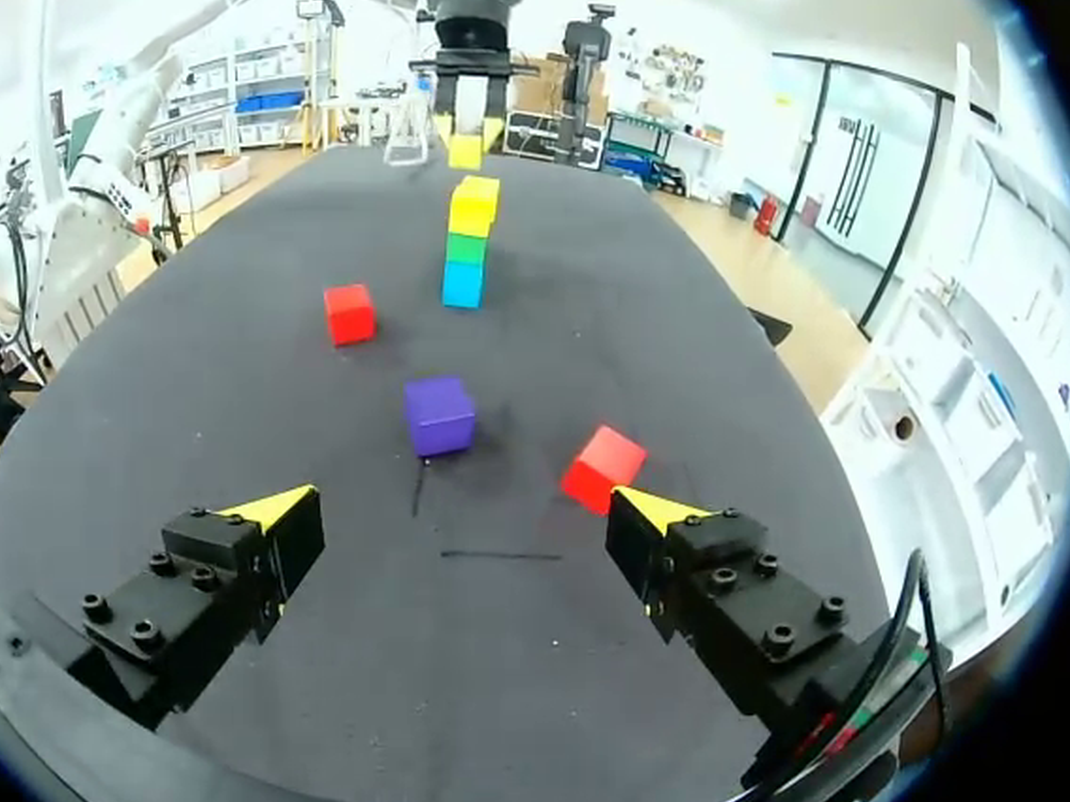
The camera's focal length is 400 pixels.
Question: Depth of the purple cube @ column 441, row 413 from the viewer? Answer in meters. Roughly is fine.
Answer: 0.20 metres.

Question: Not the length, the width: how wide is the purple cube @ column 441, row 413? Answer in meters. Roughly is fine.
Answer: 0.03 metres.

